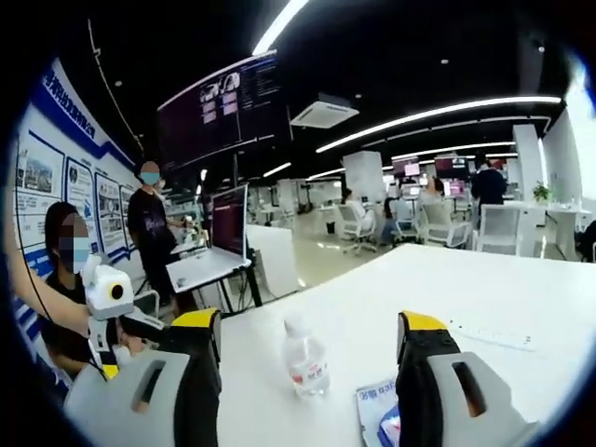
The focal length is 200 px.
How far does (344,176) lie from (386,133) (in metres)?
1.846

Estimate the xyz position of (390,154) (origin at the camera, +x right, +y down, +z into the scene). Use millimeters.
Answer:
(2495, -2178, 5218)

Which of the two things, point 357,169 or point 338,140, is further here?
point 357,169

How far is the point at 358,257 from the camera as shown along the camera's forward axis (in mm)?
3272

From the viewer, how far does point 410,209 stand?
294.7 centimetres

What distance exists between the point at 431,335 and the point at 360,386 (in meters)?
0.286

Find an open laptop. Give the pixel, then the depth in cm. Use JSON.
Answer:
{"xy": [216, 244], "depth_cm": 77.8}

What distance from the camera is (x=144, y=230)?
1.109m

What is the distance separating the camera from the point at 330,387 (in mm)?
260

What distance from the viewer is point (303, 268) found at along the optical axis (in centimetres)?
314.3

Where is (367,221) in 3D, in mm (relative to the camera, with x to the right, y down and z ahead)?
(995, -95, 3146)

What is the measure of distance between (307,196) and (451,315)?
5.381m

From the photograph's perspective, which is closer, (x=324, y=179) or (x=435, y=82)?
(x=435, y=82)

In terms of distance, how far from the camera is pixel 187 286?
456mm

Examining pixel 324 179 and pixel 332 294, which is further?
pixel 324 179

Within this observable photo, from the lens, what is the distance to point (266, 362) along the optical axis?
1.121 feet

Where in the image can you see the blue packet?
[382,414]

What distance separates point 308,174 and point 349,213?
2.795 metres

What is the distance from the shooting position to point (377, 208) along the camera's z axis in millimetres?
3411
